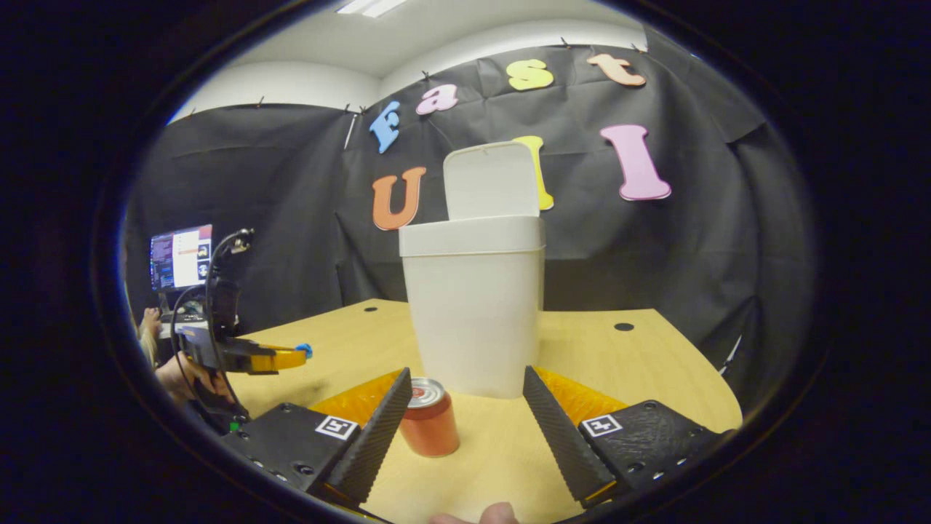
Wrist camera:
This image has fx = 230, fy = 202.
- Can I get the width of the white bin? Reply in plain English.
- I'd estimate 190 mm.
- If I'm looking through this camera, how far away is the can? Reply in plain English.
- Around 172 mm.
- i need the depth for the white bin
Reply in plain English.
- Somewhere near 281 mm.
